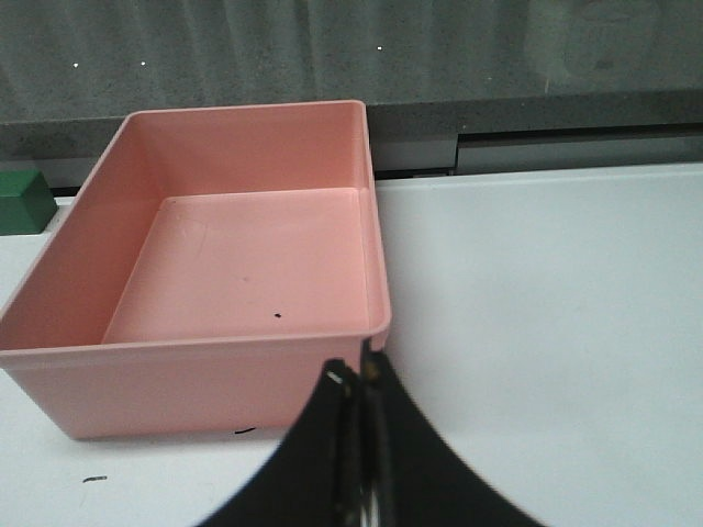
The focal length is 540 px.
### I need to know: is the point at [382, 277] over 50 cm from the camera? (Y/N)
N

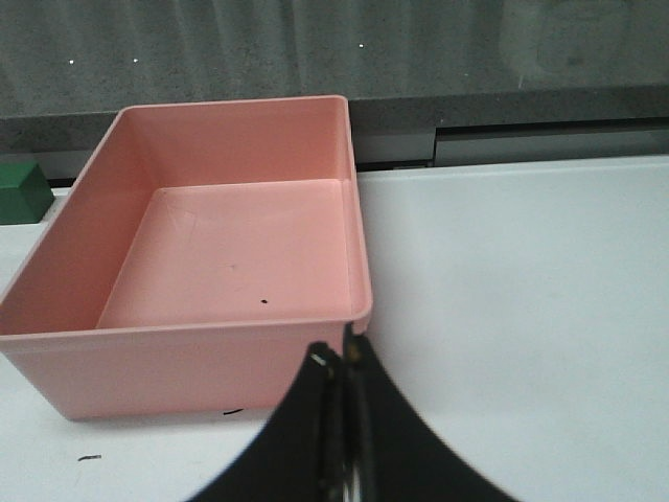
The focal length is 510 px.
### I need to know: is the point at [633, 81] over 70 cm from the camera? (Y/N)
N

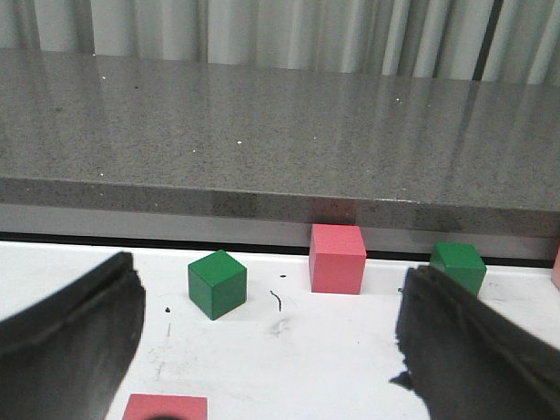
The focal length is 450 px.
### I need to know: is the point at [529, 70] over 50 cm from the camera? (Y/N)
Y

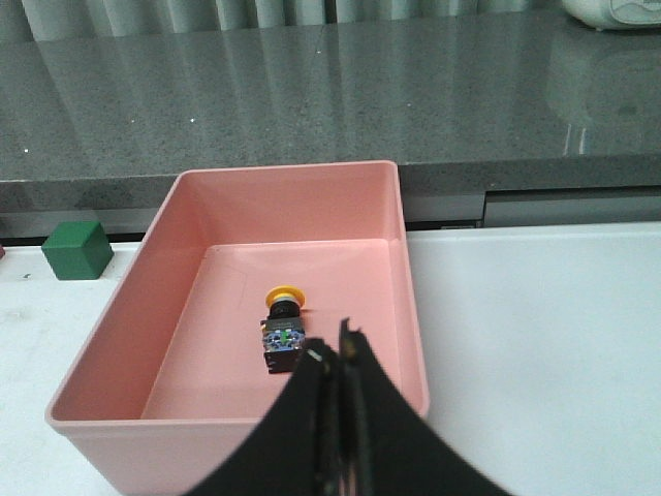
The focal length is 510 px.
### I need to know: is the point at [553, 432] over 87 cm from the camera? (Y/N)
N

